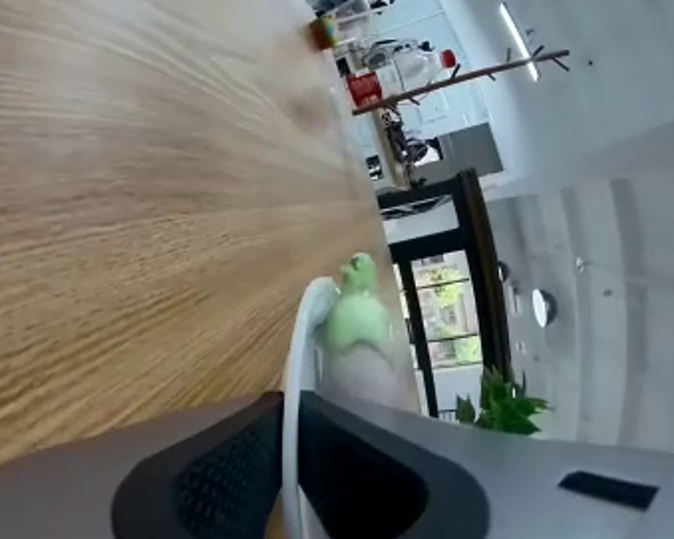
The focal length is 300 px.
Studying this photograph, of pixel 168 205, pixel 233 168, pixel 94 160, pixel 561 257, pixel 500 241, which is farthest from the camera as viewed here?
pixel 500 241

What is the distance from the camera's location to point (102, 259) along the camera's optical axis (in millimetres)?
82

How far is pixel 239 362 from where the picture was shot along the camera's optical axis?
0.144 meters

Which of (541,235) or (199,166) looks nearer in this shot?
(199,166)

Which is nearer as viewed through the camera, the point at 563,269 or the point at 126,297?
the point at 126,297

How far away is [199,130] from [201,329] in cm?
10.5

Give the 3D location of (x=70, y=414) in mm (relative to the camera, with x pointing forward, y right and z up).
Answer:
(62, -75, -44)

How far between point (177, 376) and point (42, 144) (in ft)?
0.319

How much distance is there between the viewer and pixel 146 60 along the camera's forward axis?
0.106m

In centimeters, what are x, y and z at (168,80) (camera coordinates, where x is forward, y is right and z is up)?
(12.0, -8.3, 9.6)

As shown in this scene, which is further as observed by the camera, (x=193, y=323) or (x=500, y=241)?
(x=500, y=241)

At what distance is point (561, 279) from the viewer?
15.435 ft

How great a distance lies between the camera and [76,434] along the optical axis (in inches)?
2.45

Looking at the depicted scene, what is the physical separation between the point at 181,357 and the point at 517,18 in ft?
18.131

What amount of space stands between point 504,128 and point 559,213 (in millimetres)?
1610

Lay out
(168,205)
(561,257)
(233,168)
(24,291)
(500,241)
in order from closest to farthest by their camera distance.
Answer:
1. (24,291)
2. (168,205)
3. (233,168)
4. (561,257)
5. (500,241)

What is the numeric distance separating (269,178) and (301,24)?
15.60 inches

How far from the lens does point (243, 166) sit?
0.589 ft

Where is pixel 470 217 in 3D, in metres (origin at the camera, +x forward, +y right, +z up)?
(0.767, 0.352, 0.132)

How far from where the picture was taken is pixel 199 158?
0.139 metres

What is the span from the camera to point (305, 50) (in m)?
0.390

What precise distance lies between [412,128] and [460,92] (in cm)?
98.0

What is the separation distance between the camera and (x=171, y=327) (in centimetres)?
10.8
